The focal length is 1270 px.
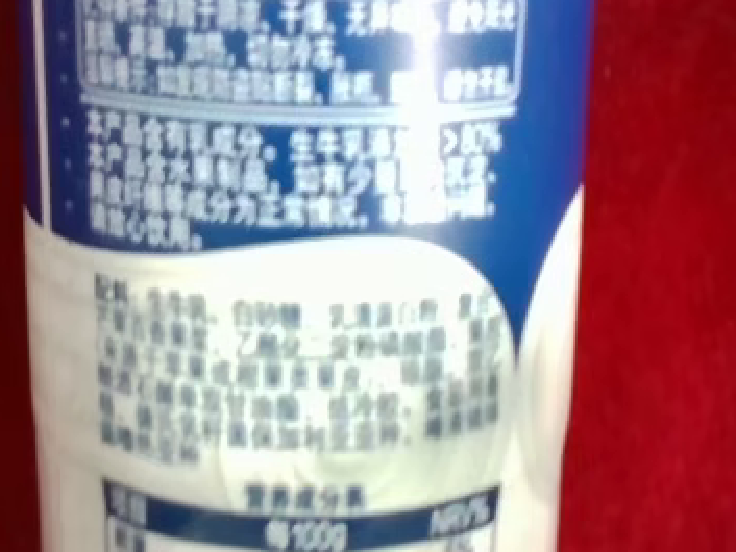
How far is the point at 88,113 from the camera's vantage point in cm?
9.1

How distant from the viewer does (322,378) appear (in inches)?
3.67

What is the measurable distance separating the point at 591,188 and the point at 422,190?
60mm

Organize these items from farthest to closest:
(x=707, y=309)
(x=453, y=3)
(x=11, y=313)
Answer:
(x=707, y=309) → (x=11, y=313) → (x=453, y=3)

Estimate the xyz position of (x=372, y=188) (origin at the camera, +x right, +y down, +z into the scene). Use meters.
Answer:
(0.000, -0.006, 0.089)

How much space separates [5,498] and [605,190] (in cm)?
7.6

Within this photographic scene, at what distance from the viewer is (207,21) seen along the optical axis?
0.280 feet

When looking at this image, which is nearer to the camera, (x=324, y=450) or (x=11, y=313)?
(x=324, y=450)

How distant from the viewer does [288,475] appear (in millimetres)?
95

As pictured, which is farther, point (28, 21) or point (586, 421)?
point (586, 421)

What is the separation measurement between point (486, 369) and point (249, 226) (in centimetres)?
2.2

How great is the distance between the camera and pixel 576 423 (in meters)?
0.16

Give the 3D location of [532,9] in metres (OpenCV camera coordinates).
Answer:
(0.011, -0.019, 0.091)

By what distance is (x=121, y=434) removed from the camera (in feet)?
0.32

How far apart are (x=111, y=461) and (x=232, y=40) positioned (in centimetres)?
3.5

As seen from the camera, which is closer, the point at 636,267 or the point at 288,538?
the point at 288,538

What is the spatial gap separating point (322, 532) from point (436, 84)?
0.115 ft

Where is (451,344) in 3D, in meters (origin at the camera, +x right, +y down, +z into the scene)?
(0.006, 0.005, 0.095)

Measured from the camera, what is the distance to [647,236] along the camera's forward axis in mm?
150

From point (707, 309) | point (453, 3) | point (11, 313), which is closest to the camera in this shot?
point (453, 3)

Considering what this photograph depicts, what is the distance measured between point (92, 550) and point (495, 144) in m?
0.05

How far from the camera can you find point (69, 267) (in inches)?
3.80

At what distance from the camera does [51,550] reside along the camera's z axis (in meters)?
0.11
